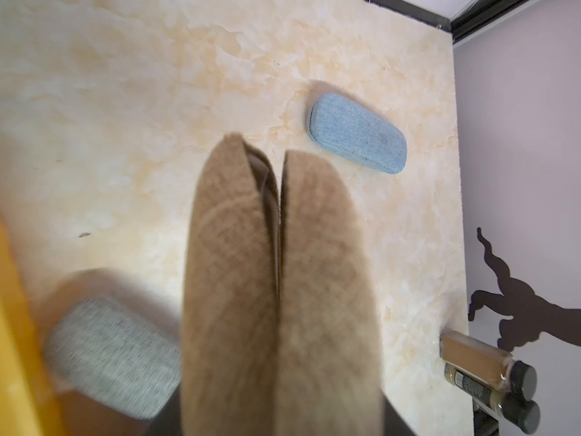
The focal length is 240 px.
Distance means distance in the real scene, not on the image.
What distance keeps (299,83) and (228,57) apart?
0.298 ft

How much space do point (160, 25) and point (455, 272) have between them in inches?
22.32

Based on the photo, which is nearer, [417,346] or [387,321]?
[387,321]

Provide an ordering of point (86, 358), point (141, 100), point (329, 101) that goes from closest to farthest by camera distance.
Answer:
point (86, 358)
point (141, 100)
point (329, 101)

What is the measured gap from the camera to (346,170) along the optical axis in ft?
1.134

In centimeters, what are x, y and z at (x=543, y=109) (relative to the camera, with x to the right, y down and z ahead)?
(42.4, -17.2, 43.9)

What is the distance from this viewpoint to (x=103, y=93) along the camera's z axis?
0.672 feet

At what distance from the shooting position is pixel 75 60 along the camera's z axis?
19.4 cm

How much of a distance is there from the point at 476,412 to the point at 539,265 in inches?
12.03

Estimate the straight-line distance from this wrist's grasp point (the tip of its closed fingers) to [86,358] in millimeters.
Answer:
172

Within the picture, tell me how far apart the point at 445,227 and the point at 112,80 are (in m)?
0.524

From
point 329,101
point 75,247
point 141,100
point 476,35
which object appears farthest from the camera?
point 476,35

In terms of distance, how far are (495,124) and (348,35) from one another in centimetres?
34.8

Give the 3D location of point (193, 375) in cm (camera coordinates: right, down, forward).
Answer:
(-2.1, 3.1, 5.1)

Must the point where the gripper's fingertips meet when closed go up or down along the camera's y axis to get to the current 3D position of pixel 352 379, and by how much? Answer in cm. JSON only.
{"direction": "up", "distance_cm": 1.7}

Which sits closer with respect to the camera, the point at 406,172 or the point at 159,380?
the point at 159,380

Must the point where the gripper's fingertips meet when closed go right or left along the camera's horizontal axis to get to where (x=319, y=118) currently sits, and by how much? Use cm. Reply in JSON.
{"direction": "right", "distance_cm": 4.0}

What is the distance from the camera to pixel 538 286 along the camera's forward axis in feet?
1.556

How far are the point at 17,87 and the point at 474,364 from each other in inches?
25.44

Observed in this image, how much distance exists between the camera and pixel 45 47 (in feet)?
0.604

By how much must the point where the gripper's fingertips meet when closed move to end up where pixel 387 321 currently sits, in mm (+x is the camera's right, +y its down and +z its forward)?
(153, 99, 290)

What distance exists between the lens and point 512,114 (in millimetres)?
471

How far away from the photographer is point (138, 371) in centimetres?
18.9

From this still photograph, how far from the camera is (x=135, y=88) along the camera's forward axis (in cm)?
21.7

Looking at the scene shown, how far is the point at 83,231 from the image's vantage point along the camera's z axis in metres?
0.199

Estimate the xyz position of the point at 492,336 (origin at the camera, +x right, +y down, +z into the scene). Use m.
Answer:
(0.410, 0.226, 0.539)

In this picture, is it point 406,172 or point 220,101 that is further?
point 406,172
